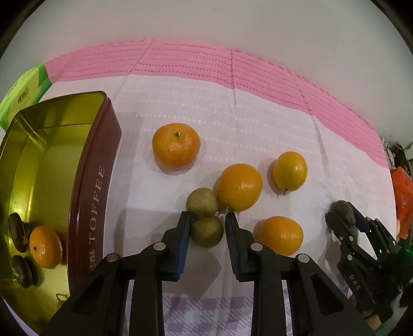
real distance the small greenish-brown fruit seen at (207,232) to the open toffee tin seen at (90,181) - 4 inches
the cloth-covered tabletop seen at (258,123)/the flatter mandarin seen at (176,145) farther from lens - The cloth-covered tabletop
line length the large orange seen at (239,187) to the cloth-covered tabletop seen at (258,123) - 4 inches
